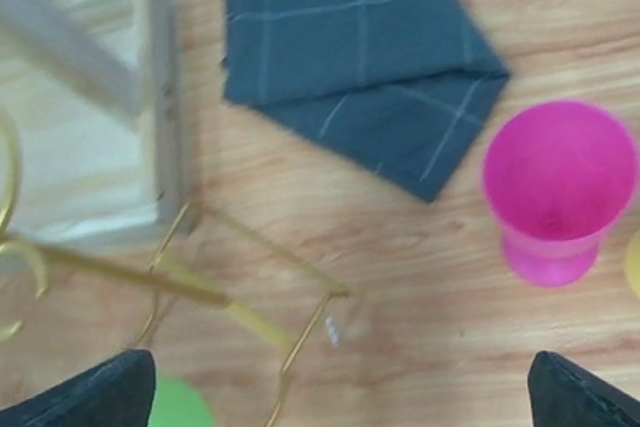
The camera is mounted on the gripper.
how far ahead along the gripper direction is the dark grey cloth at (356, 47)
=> 420 mm
